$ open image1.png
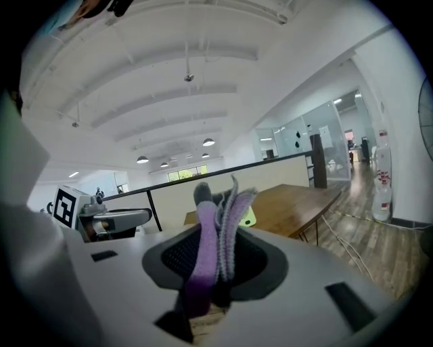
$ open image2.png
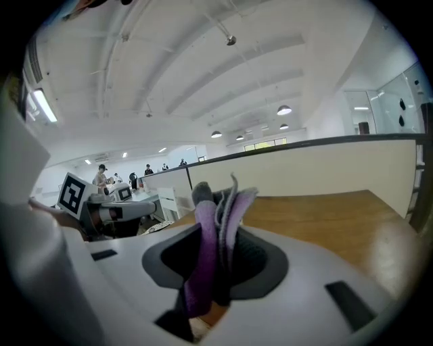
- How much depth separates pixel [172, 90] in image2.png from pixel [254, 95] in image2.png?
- 0.69 metres more distance.
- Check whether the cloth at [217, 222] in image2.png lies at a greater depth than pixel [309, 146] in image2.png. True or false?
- false
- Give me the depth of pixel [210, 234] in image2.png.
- That's 0.09 metres.
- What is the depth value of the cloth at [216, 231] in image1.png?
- That's 0.09 metres.
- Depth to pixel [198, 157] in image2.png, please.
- I'd say 5.74 metres.
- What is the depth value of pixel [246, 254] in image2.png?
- 0.07 metres from the camera.
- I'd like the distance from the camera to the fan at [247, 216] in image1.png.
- Roughly 0.48 metres from the viewpoint.
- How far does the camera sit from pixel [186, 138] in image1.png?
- About 5.08 metres.
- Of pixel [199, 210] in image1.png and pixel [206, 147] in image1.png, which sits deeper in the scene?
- Pixel [206, 147] in image1.png, I'd say.
